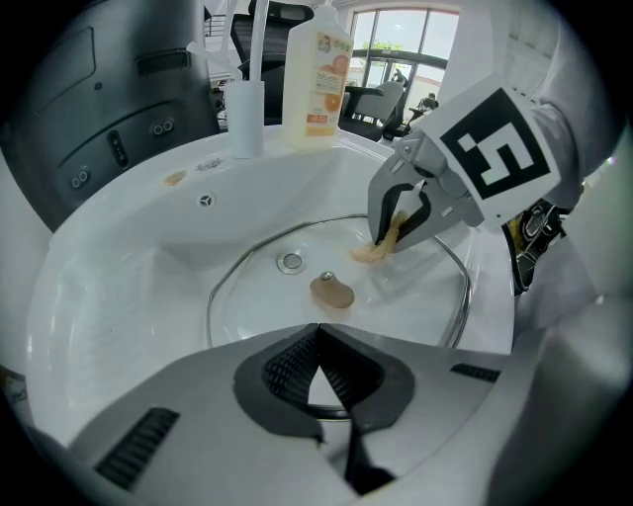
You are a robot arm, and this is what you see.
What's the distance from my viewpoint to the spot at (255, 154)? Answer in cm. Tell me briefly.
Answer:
The depth of the spot at (255, 154) is 20.0 cm.
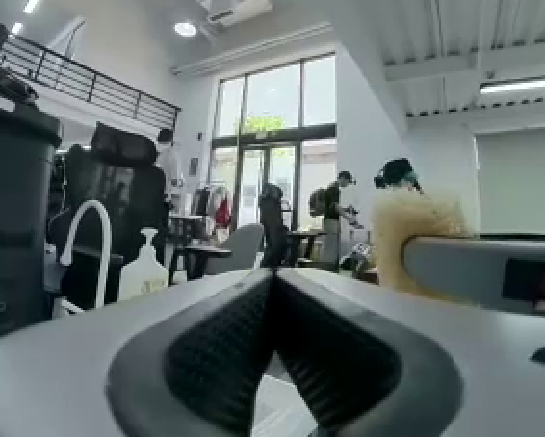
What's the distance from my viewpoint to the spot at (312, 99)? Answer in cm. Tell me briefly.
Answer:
The depth of the spot at (312, 99) is 545.8 cm.
